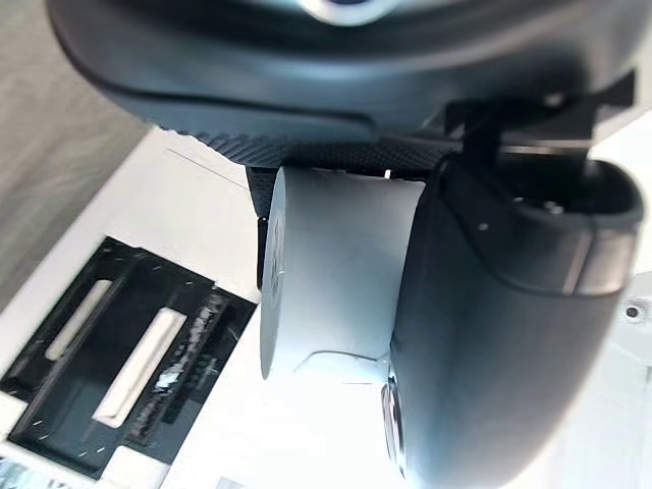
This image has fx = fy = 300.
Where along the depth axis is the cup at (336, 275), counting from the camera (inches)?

3.0

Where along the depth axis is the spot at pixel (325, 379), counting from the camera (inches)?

3.1

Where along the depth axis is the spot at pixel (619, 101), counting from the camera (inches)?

1.7

